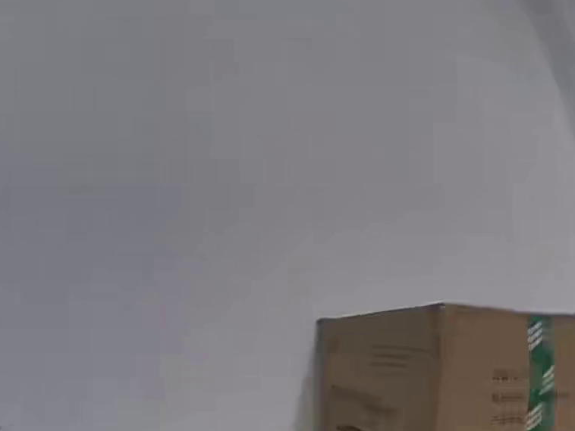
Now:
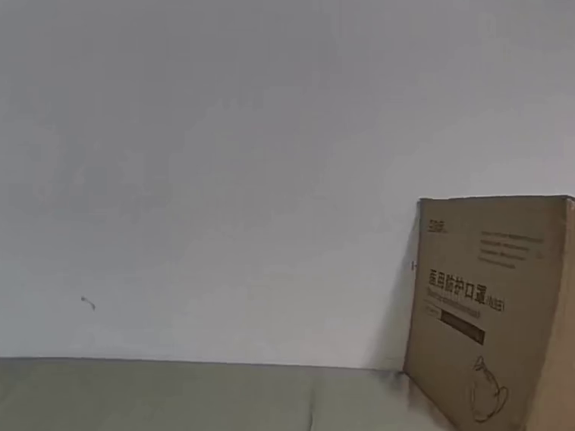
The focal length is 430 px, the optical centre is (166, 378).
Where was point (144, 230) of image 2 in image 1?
[57, 364]
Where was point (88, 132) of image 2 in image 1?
[6, 269]
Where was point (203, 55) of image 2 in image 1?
[113, 196]
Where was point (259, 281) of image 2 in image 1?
[166, 410]
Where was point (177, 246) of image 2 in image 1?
[88, 379]
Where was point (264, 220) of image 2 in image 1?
[169, 352]
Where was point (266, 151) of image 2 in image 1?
[170, 286]
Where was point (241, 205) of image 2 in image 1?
[147, 339]
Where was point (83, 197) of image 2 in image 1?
[1, 331]
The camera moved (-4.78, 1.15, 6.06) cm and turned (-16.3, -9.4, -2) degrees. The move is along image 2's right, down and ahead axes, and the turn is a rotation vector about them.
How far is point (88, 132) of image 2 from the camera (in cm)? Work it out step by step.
In image 1: (6, 269)
Lens distortion: too large to triangulate
Depth ≈ 104.7 cm
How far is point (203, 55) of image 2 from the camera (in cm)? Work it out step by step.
In image 1: (113, 196)
Lens distortion: too large to triangulate
Depth ≈ 93.5 cm
